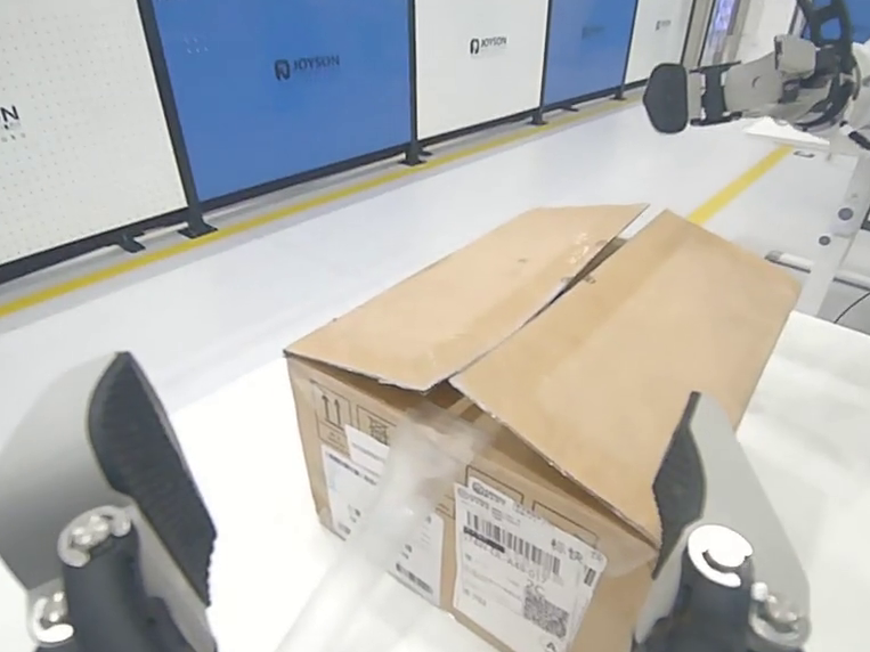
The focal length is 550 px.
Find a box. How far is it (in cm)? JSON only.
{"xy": [570, 337], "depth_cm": 29.9}
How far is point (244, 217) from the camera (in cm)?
269.9
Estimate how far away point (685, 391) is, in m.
0.282
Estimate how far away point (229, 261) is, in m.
2.319
